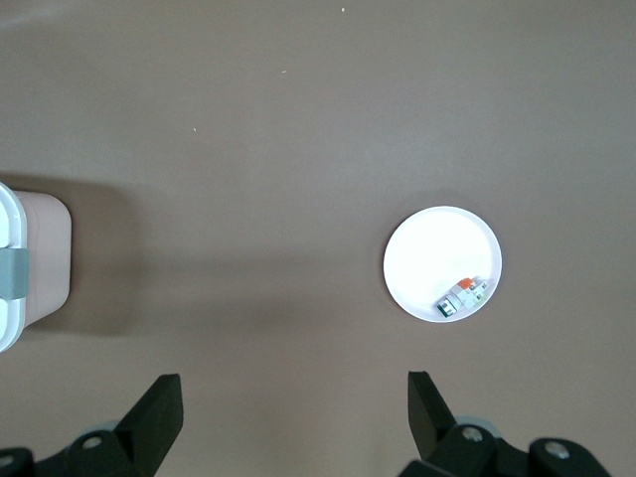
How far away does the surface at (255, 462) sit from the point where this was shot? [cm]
66.4cm

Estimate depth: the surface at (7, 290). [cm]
47.5cm

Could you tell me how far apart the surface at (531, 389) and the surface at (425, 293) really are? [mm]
245mm

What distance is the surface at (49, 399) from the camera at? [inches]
26.0in

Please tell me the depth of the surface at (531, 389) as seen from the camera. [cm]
63.7cm

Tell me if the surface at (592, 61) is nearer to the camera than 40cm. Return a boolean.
false

